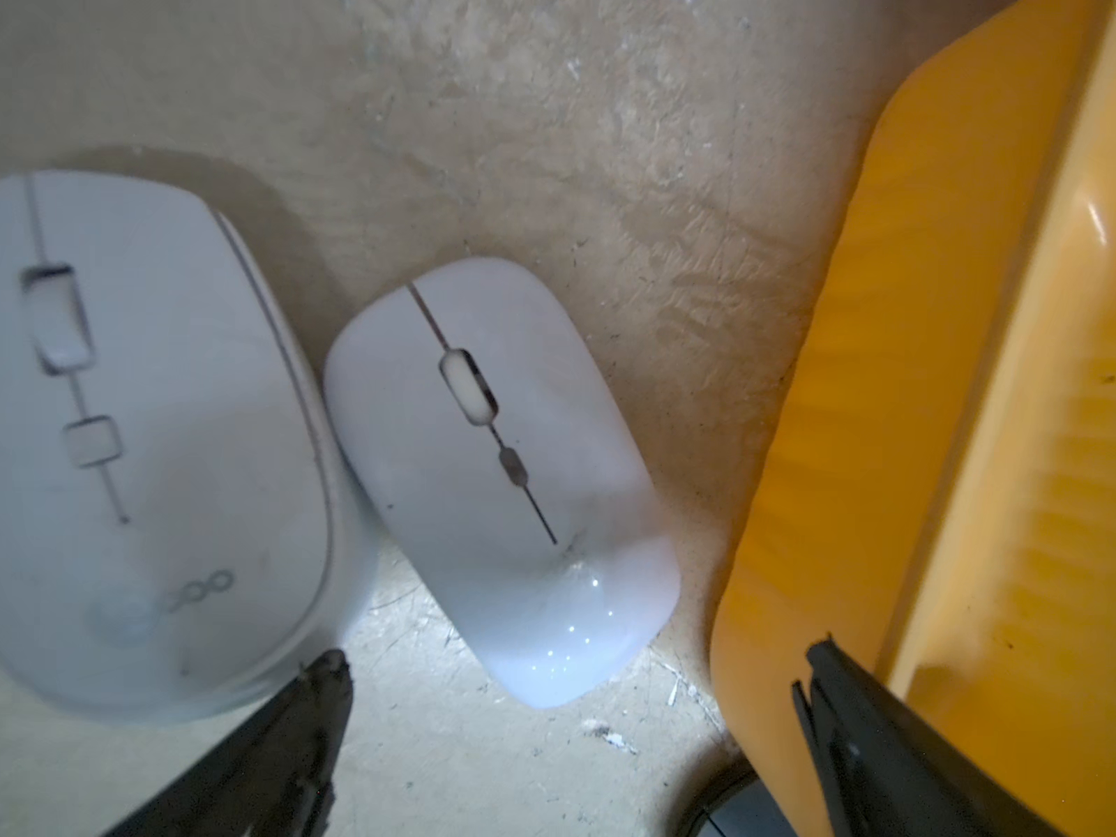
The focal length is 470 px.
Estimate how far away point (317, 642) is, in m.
0.090
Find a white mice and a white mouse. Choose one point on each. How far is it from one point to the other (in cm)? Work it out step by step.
White mice: at (483, 434), depth ≈ 9.6 cm
White mouse: at (153, 536), depth ≈ 7.7 cm
Difference in the image plane ≈ 5.2 cm
Depth difference = 9.6 - 7.7 = 1.9 cm
Straight-line distance = √(difference in the image plane² + depth difference²) = √(5.2² + 1.9²) = 5.5 cm
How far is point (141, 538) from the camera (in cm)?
7.7
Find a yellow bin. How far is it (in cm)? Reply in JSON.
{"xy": [1004, 521], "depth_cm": 20.5}
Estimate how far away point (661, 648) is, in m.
0.151
